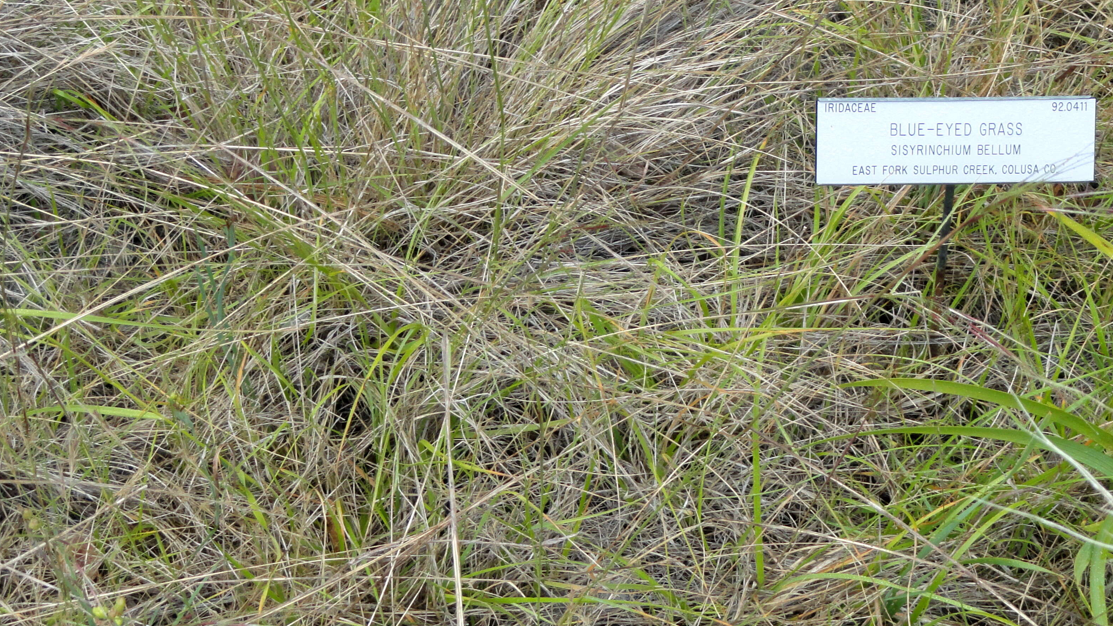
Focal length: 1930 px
The camera sees the white plant label at a depth of 83.5 centimeters.
The camera sees the metal stake at a depth of 86.0 centimeters.
The camera sees the surface at (1038, 287) at a depth of 86.3 centimeters.
The camera sees the surface at (934, 348) at a depth of 86.4 centimeters.
The camera sees the surface at (506, 311) at a depth of 84.0 centimeters.
